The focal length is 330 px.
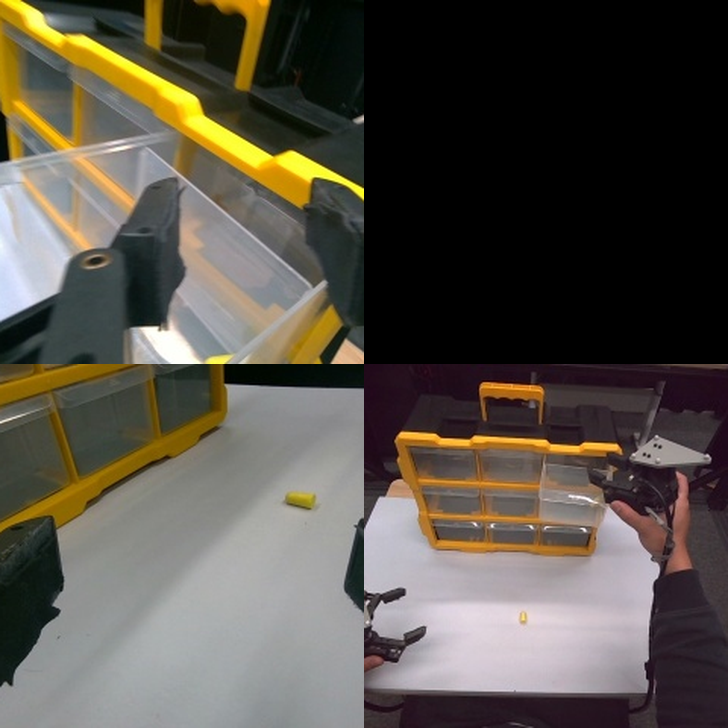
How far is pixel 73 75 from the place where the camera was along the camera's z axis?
0.259 metres

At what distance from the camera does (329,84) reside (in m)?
1.562

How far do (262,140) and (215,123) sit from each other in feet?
0.095

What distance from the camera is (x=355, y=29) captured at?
1420 millimetres

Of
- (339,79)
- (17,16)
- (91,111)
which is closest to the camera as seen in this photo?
(91,111)

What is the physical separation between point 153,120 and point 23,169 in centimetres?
8.6

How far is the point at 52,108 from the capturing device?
0.325 metres

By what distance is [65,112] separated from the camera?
309 millimetres

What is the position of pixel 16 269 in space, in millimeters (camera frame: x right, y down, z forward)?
(-213, 113, 449)

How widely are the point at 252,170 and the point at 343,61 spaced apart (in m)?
1.619

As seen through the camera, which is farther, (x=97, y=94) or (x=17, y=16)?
(x=17, y=16)

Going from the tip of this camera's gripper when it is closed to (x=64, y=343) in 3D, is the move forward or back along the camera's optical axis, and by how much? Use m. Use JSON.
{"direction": "back", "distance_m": 0.060}

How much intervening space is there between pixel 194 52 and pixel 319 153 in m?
0.214

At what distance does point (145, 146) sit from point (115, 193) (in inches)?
1.28

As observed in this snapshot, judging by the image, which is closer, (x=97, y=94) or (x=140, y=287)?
(x=140, y=287)

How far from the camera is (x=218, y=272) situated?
0.172 metres

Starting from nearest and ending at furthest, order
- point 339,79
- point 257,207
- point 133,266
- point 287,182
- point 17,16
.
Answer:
point 133,266 → point 287,182 → point 257,207 → point 17,16 → point 339,79

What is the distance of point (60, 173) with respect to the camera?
0.542 ft

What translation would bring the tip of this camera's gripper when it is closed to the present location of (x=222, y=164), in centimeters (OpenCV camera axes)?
(0.3, -1.7, 8.0)

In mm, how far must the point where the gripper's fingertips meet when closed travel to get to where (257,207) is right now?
70

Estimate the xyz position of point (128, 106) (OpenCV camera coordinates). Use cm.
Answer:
(-3.5, -5.0, 22.5)

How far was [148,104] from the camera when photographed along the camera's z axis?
20.9 cm

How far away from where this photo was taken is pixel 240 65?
0.764 feet

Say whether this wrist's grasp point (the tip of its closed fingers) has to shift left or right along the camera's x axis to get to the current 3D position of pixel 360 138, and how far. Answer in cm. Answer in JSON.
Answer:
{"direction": "right", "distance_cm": 9.0}

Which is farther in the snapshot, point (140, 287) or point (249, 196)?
point (249, 196)

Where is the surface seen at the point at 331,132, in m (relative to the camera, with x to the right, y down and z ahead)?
(0.096, -0.032, 0.203)

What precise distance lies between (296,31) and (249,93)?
171.6cm
